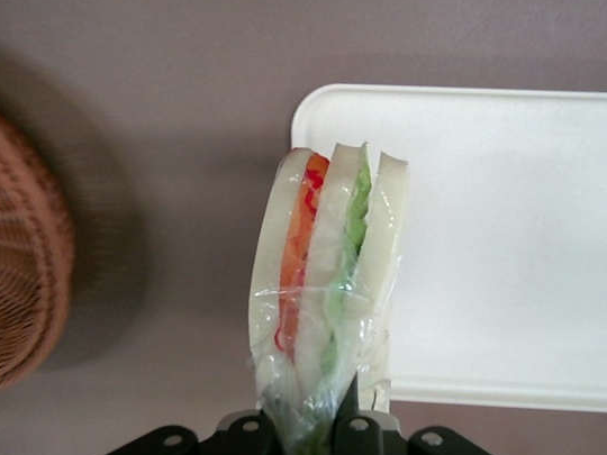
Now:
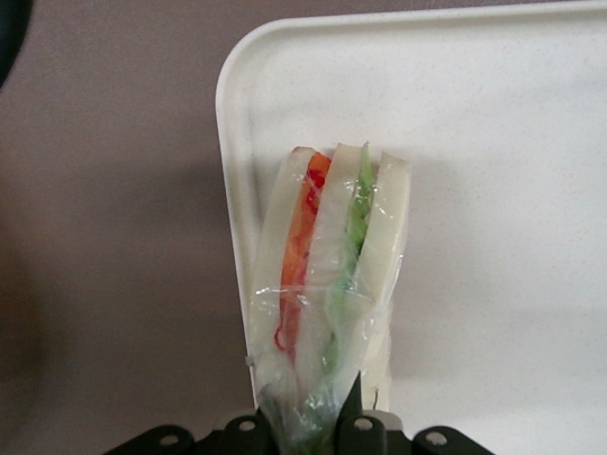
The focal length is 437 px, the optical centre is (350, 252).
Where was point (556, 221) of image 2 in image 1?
[485, 207]
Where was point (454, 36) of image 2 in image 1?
[434, 98]
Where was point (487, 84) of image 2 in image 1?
[450, 126]
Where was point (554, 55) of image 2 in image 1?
[488, 114]
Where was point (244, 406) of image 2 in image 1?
hidden
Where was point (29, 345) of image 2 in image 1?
[137, 272]
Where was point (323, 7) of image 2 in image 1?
[359, 74]
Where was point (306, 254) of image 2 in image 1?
moved
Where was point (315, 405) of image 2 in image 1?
moved
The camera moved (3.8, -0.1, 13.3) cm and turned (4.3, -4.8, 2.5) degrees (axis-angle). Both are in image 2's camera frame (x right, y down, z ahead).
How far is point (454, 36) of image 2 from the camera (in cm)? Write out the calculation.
In image 1: (434, 98)
Lens distortion: small
Corrected for the turn = (434, 98) rotated by (-4.3, 4.8, -2.5) degrees = (464, 127)
Disparity in y = 127 - 36 = 91 px
Pixels from centre = 127 - 252 = -125 px
Depth = (focal length · move down - pixels from centre · move ahead) / disparity = (437 · (-0.1) - (-125) · 13.3) / 91 = (-43.7 - (-1662.5)) / 91 = 1618.8 / 91 = 17.8 cm
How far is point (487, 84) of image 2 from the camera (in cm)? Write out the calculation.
In image 1: (450, 126)
Lens distortion: small
Corrected for the turn = (450, 126) rotated by (-4.3, 4.8, -2.5) degrees = (482, 153)
Disparity in y = 153 - 84 = 69 px
Pixels from centre = 153 - 252 = -99 px
Depth = (focal length · move down - pixels from centre · move ahead) / disparity = (437 · (-0.1) - (-99) · 13.3) / 69 = (-43.7 - (-1316.7)) / 69 = 1273 / 69 = 18.4 cm
